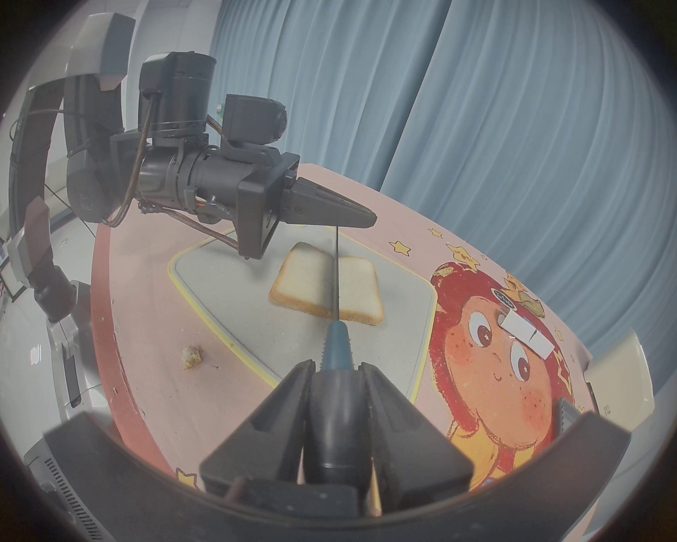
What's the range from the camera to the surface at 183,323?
Roughly 116 millimeters.
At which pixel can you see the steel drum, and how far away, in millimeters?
Not visible.
